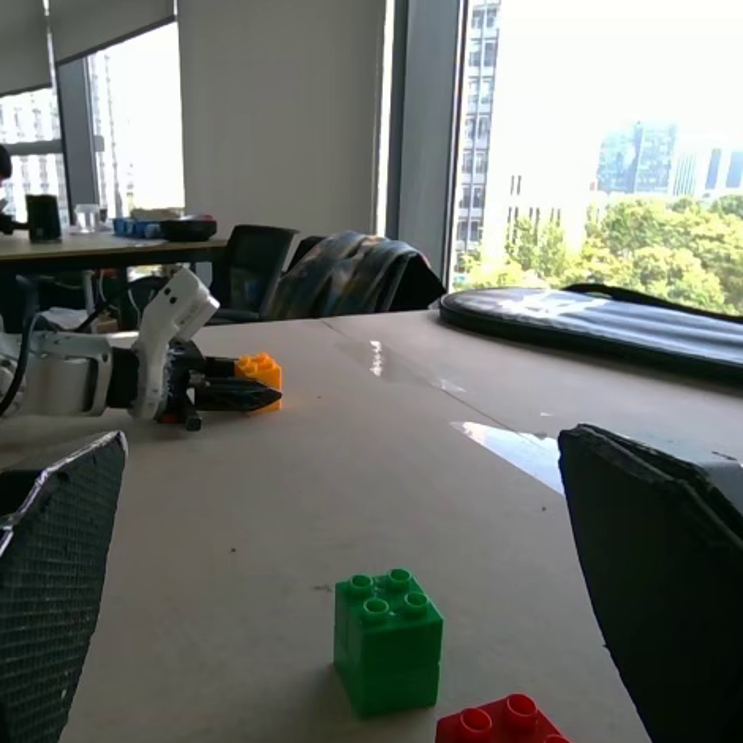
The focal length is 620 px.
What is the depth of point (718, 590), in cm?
6.3
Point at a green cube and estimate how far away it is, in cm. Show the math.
Pixel: (389, 625)
Edge pixels: (388, 574), (388, 710)
Apparent size = 710 - 574 = 136 px
True size ≈ 4.8 cm
Depth = focal length × true size / apparent size = 620 × 4.8 / 136 = 21.9 cm
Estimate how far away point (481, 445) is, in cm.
45.5
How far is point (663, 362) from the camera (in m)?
0.633
